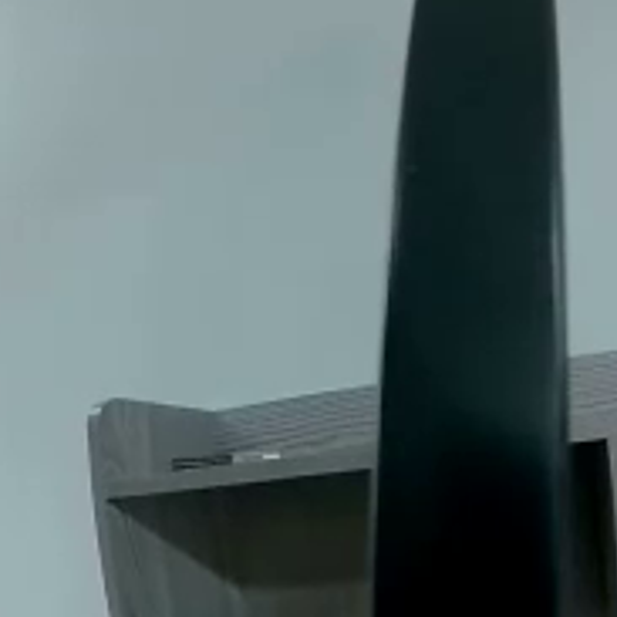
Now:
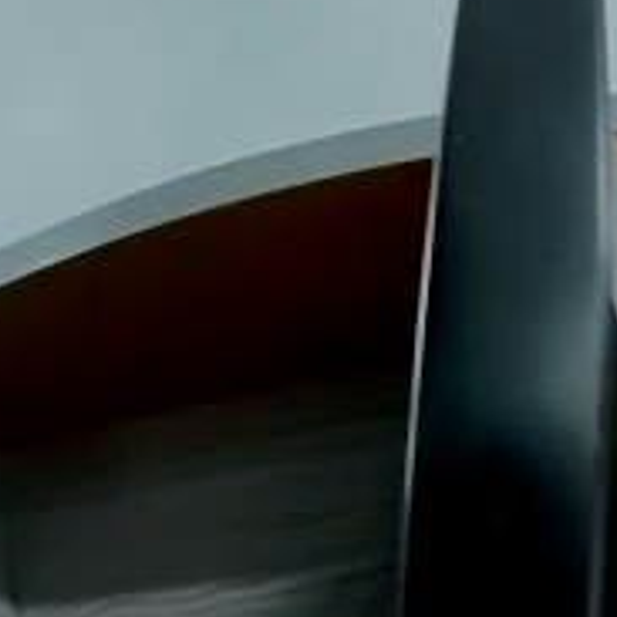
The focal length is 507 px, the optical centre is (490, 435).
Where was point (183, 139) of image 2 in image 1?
[349, 272]
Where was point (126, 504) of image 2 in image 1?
[329, 529]
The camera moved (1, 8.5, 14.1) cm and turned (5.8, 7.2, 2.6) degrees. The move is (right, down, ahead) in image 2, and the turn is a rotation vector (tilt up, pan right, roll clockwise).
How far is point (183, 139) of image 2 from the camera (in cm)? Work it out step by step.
Same point in image 1: (349, 272)
Lens distortion: too large to triangulate
Estimated depth ≈ 24.5 cm
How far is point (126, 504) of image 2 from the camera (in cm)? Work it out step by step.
Same point in image 1: (329, 529)
Lens distortion: too large to triangulate
Estimated depth ≈ 21.9 cm
